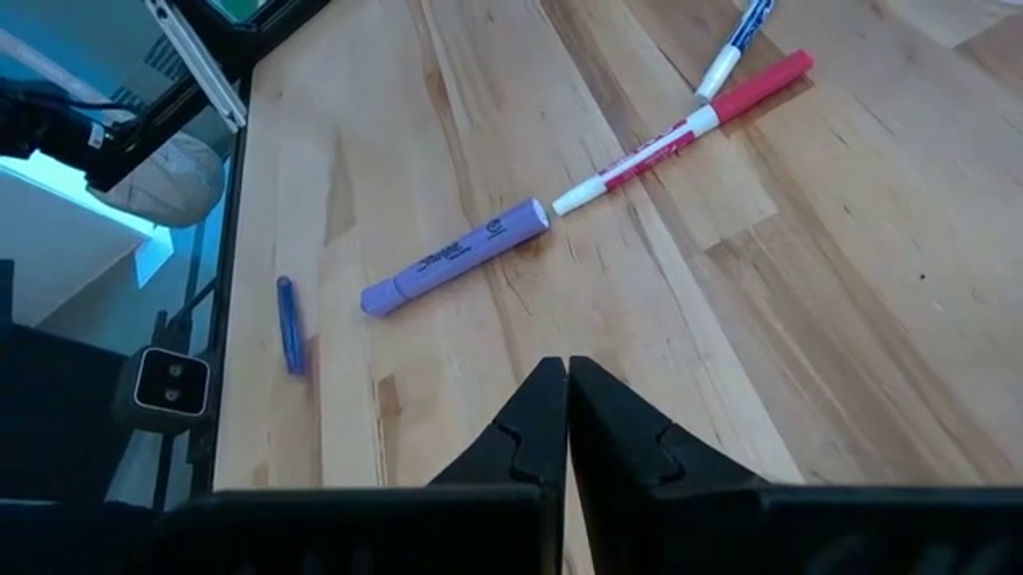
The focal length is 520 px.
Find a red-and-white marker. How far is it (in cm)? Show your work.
Position in the image: (729, 104)
Opposite edges: (554, 210), (810, 56)
Apparent span = √((810 - 554)² + (210 - 56)²) = 299 px
Physical span ≈ 13.7 cm
Depth = focal length × physical span / apparent span = 520 × 13.7 / 299 = 23.8 cm
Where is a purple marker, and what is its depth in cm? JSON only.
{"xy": [523, 222], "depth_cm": 26.8}
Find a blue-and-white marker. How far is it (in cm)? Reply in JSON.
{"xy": [737, 50], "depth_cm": 25.4}
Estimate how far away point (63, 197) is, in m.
2.352
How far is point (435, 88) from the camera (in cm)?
38.9
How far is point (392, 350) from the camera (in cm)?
29.6
